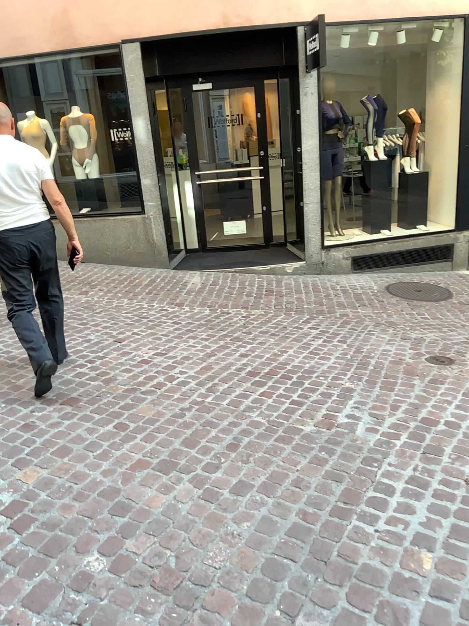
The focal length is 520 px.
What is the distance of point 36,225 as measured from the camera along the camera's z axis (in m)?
3.10

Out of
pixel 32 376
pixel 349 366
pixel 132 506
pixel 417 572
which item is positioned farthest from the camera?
pixel 349 366

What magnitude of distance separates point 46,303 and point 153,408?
102cm

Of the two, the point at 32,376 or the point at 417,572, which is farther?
the point at 32,376

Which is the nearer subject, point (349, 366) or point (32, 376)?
point (32, 376)

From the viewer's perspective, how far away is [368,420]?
283cm

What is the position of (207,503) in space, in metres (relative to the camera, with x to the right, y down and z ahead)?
(-0.12, 0.81, 2.18)

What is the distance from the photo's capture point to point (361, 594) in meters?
1.74

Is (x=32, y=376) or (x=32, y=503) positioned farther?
(x=32, y=376)

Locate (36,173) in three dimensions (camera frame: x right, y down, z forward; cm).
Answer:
(-116, -80, 303)

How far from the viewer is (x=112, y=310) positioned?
479cm

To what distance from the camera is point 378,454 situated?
2496 millimetres

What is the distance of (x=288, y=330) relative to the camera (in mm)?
4355

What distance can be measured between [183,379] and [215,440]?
30.7 inches

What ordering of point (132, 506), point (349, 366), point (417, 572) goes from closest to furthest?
point (417, 572) < point (132, 506) < point (349, 366)

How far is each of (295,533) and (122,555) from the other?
2.18 ft

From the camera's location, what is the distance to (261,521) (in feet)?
6.84

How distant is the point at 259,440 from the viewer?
2.64 m

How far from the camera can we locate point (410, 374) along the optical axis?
3.46 metres

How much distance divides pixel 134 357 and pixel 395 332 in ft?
7.05

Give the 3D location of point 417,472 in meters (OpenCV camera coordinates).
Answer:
(0.83, 0.73, 2.36)

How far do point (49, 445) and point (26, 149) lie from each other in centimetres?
169

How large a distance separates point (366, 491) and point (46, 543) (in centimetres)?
132
